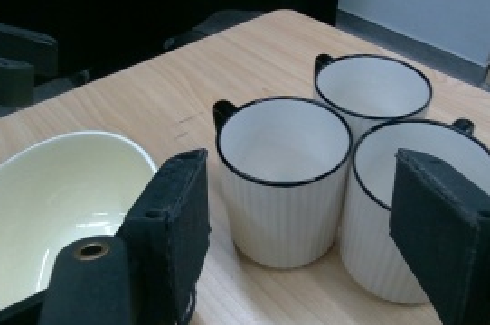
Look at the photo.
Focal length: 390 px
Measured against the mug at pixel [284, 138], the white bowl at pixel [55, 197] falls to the left in the image.
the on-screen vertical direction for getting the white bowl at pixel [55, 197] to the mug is up
